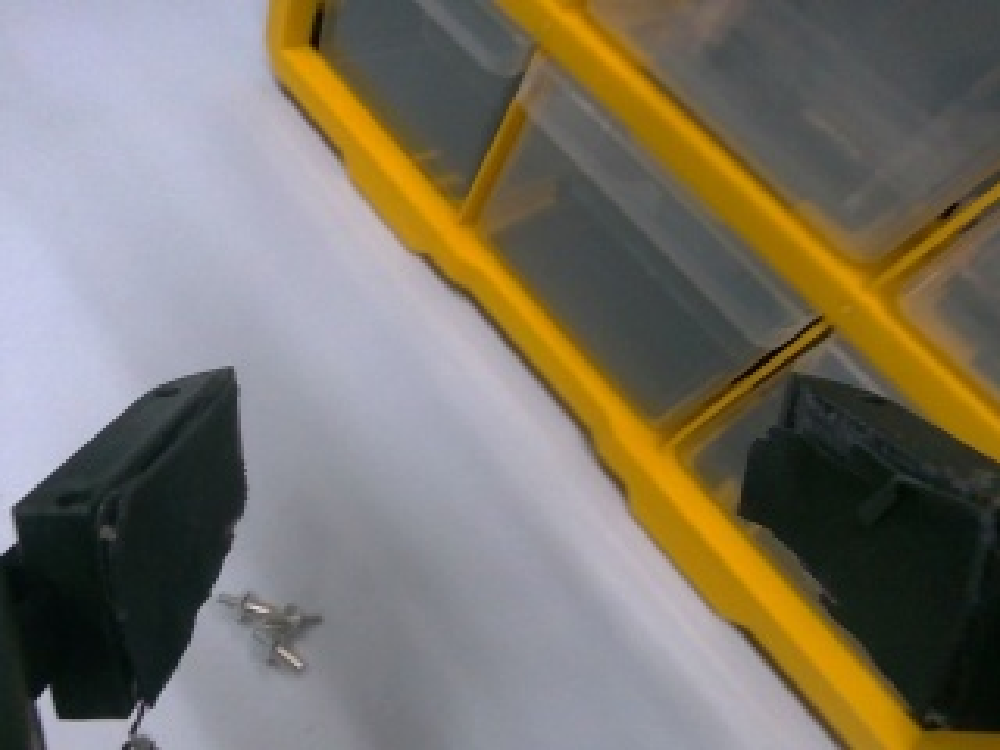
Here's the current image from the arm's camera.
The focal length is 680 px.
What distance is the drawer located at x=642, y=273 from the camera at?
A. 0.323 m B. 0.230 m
B.
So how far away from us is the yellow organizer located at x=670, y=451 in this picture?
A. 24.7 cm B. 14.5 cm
A.
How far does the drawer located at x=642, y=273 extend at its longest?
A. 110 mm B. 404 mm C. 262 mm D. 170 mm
A.
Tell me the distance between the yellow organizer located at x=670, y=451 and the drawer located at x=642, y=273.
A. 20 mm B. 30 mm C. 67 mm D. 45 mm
C.
